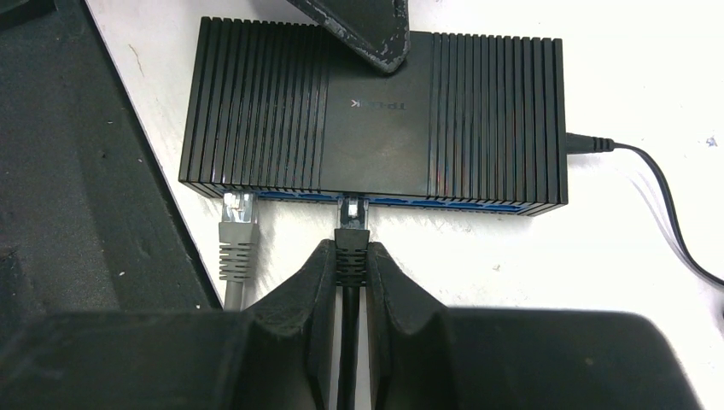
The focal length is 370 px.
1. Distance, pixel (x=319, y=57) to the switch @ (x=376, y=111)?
3.0 centimeters
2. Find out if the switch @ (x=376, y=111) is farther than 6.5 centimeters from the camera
Yep
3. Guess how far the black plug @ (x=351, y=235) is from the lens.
14.0 centimeters
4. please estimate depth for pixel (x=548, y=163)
13.4 centimeters
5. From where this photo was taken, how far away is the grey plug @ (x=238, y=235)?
13.9 centimeters
